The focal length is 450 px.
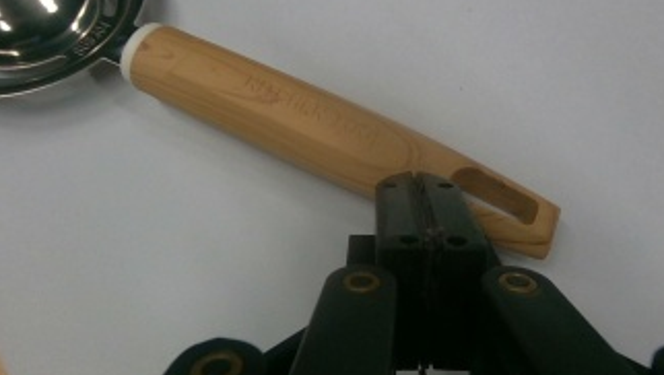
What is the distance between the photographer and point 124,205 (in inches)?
5.22

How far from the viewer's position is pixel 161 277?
124 millimetres

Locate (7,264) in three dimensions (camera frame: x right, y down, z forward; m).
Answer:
(-0.087, 0.021, 0.127)

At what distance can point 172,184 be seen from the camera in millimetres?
135

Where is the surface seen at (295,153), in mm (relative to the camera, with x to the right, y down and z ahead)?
(-9, -9, 121)

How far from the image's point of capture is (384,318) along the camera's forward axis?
0.207ft

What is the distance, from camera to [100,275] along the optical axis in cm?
12.5

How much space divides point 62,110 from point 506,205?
0.444ft

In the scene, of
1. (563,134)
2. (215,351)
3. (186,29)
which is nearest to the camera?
(215,351)

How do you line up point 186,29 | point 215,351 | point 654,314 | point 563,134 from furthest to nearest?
point 186,29, point 563,134, point 654,314, point 215,351

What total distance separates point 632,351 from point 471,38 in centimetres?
10.6

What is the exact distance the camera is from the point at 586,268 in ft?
0.384

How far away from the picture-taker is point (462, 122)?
136 mm

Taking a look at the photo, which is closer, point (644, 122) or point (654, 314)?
point (654, 314)

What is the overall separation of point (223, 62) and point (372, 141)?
4.6cm

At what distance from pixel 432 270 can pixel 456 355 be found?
0.052 ft

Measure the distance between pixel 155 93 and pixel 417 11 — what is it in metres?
0.090

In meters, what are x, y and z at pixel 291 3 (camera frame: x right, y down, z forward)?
(-0.014, -0.064, 0.157)

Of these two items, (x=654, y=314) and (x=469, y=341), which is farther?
(x=654, y=314)

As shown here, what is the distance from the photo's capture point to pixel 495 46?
0.483ft

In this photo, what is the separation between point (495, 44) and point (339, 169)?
2.93 inches

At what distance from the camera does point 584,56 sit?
0.472ft

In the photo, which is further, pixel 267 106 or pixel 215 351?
pixel 267 106
